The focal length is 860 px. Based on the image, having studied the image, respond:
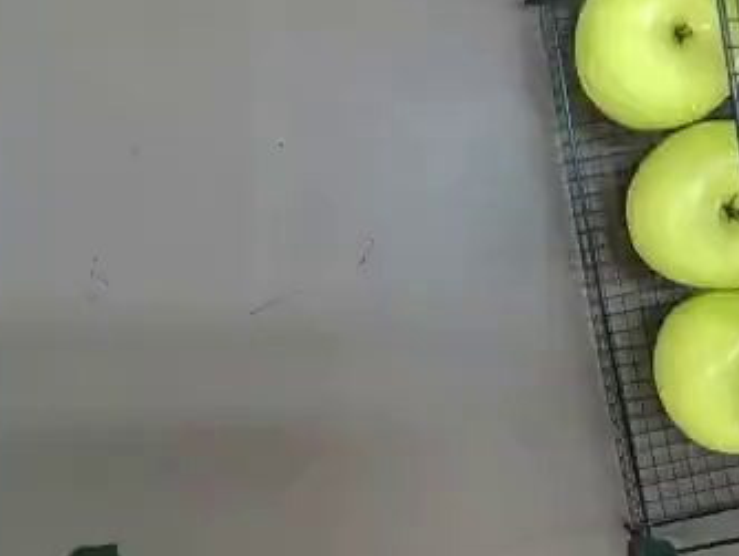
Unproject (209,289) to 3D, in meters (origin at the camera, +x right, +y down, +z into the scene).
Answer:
(-0.114, 0.007, 0.625)

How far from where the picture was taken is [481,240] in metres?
0.62

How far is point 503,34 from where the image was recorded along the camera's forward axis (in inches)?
24.03

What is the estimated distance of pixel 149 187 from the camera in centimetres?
62.2

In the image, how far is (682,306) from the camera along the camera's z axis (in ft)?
1.85

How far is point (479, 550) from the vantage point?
631mm

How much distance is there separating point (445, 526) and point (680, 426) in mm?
185

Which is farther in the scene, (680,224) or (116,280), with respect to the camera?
(116,280)

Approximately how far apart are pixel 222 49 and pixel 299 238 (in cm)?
14.5

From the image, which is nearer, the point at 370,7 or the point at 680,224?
the point at 680,224

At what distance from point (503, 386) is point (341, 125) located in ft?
0.73

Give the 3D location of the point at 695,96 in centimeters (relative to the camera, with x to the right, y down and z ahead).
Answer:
(20.3, -11.3, 51.5)

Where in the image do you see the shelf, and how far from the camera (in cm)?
[675,477], 62.1 cm

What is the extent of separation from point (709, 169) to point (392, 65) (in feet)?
0.76

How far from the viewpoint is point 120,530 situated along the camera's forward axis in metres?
0.64

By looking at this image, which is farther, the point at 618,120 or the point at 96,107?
the point at 96,107

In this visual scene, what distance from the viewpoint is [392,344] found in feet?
2.05

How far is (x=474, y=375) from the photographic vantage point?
0.62 metres
